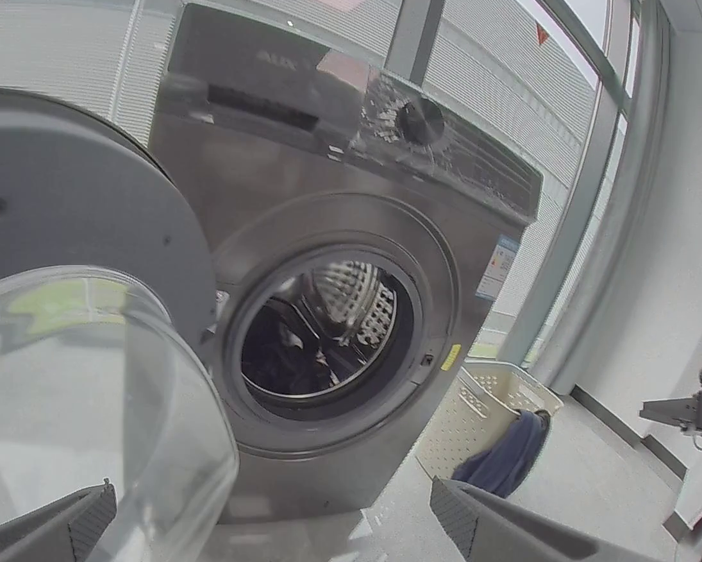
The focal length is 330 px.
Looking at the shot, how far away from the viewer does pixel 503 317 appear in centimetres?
213.7

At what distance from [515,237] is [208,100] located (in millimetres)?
515

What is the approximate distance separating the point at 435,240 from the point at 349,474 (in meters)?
0.495

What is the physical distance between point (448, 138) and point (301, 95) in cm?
20.8

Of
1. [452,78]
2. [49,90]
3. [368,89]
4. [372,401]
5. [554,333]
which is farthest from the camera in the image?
[554,333]

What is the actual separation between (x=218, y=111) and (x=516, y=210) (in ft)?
1.512

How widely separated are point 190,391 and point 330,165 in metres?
0.286

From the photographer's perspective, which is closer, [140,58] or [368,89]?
[368,89]

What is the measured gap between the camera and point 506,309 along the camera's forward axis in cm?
211.9

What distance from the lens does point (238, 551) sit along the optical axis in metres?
0.518

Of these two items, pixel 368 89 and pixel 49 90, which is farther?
pixel 49 90

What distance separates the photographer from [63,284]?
130mm

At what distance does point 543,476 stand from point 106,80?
6.900 feet

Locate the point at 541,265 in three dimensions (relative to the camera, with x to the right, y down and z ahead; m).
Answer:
(1.247, -0.117, 2.117)

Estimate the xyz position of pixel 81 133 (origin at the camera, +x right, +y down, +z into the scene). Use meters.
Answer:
(-0.122, -0.076, 0.118)

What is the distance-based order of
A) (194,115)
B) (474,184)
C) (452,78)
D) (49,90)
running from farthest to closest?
(452,78) > (49,90) > (474,184) > (194,115)

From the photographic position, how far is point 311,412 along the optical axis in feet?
1.856

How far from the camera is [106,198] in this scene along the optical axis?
5.73 inches

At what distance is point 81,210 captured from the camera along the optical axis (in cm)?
13.1

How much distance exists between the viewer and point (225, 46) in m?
0.279

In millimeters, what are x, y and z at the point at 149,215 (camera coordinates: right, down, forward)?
(-126, -45, 186)

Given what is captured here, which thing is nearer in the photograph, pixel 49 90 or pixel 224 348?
pixel 224 348

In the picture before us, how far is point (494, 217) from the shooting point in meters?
0.525
